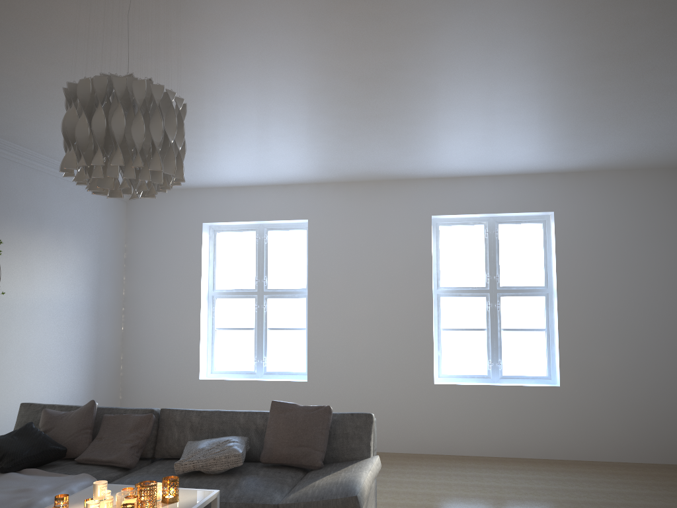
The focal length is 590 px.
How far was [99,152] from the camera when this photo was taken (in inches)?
63.0

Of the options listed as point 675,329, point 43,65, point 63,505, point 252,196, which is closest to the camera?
point 63,505

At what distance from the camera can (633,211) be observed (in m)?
5.69

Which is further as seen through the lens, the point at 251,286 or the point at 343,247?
the point at 251,286

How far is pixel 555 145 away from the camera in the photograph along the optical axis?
4.91 m

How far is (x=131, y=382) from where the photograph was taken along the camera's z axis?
6.49m

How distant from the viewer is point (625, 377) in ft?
18.3

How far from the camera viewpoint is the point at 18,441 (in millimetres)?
3626

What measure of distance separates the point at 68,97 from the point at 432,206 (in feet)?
15.4

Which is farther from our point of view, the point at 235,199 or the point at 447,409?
the point at 235,199

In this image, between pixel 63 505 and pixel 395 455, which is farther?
pixel 395 455

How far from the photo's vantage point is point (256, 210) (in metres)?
6.40

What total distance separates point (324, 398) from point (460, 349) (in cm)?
150

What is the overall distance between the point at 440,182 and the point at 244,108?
105 inches

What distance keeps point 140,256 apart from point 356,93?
3.83 metres

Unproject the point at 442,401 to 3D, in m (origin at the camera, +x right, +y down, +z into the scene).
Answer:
(1.04, 1.38, 5.86)

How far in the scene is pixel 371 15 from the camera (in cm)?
279

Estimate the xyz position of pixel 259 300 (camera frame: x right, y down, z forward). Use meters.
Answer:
(-0.88, 0.42, 6.52)

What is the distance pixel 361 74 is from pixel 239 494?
2.45m

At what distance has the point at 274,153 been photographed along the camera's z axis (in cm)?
513

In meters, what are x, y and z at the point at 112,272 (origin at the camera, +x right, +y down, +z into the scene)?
(-2.47, 0.10, 6.39)

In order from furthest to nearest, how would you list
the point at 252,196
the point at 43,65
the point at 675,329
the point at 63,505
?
the point at 252,196
the point at 675,329
the point at 43,65
the point at 63,505

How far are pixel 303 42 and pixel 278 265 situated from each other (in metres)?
3.73
